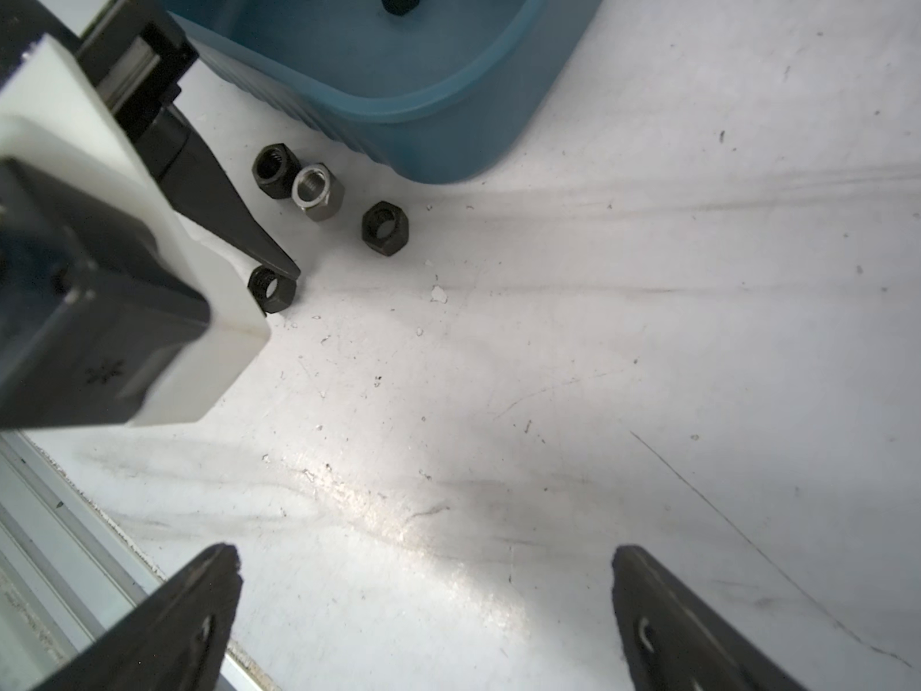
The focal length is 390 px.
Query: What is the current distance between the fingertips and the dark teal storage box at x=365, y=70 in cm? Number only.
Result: 23.3
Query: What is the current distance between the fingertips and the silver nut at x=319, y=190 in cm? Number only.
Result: 18.2
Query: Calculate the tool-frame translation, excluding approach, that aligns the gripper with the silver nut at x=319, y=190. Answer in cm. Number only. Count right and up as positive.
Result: -6.0, 6.5
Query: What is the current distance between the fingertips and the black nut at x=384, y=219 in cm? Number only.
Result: 14.9
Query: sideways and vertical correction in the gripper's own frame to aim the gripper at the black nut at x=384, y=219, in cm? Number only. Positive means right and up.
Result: -2.3, 5.4
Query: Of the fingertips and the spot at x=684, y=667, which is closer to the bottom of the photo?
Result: the spot at x=684, y=667
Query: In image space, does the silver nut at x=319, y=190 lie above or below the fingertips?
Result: above
